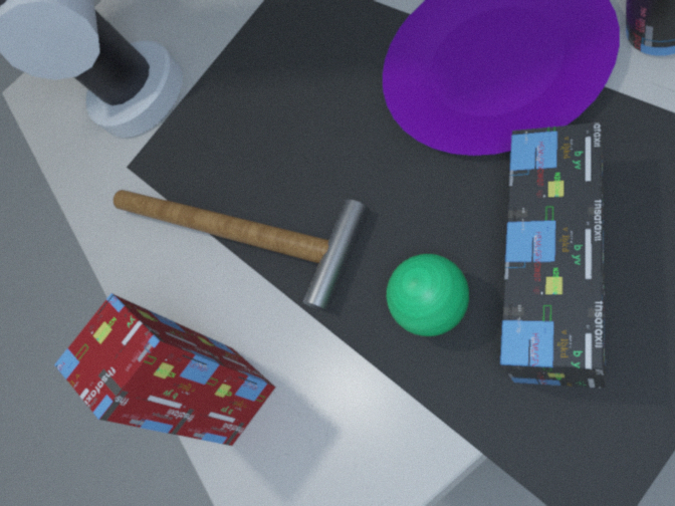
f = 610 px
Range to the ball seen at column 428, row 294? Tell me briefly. About 48.7 cm.
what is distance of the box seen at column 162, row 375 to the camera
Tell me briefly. Depth: 46.1 cm.
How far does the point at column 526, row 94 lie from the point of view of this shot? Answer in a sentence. It's roughly 59.4 cm from the lens.
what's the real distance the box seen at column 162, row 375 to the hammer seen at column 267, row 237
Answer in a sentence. It comes to 20.6 cm.
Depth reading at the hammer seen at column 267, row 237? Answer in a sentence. It's about 62.7 cm away.
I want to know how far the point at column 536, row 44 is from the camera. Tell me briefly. Close to 61.1 cm.
